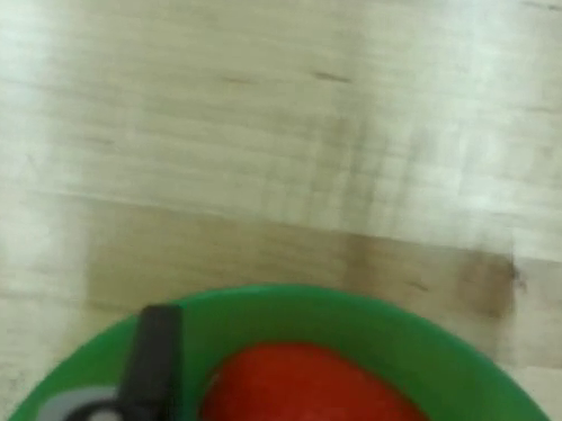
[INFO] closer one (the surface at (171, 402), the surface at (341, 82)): surface at (171, 402)
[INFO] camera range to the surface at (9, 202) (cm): 18
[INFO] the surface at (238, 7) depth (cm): 18
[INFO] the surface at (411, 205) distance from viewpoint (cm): 19
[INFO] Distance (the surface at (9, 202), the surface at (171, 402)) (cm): 8
